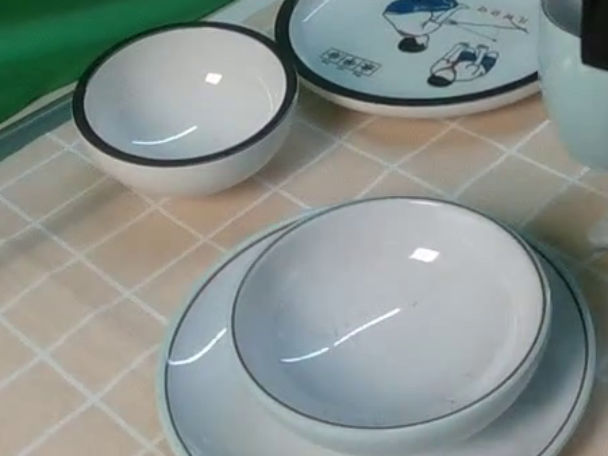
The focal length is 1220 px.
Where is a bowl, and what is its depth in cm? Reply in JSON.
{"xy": [392, 303], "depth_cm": 54.1}
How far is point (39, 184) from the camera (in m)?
0.651
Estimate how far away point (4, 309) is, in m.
0.576
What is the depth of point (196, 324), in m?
0.531
